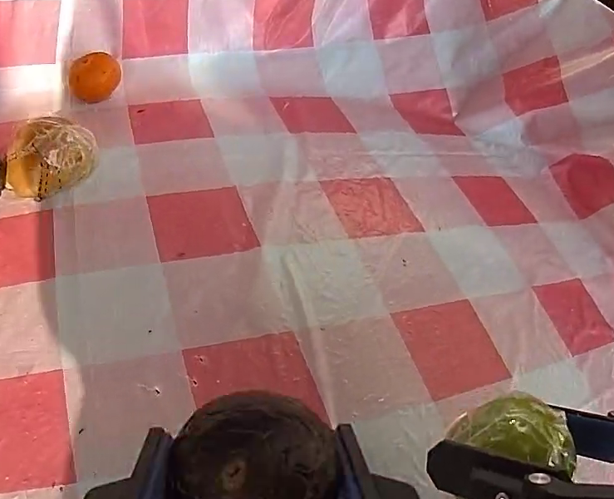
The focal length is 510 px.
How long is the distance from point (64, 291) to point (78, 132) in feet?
0.363

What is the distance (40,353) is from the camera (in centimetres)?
21.3

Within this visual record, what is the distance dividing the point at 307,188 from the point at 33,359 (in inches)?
7.87

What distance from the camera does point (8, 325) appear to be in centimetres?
21.8

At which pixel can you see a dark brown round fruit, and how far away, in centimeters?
(253, 481), 9.8 centimeters

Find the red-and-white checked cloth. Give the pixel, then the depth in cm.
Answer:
[339, 203], 33.1 cm

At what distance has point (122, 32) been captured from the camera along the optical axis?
1.200 feet

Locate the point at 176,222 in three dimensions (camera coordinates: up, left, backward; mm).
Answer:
(16, 75, -289)

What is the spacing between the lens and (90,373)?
0.212 m

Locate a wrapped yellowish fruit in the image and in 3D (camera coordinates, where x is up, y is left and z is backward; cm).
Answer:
(52,157), at (5.8, 14.8, -27.3)

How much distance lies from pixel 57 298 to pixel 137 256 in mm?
49

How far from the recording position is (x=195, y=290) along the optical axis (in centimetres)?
25.8

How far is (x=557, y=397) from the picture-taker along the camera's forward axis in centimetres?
26.1

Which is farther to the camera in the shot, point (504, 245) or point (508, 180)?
point (508, 180)

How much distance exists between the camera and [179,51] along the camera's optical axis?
1.313 ft

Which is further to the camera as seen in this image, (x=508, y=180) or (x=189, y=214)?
(x=508, y=180)

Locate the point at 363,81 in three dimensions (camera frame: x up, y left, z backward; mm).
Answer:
(153, -53, -447)

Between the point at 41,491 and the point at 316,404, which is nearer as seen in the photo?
the point at 41,491

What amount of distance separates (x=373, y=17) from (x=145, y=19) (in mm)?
203

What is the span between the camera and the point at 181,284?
25.8 centimetres
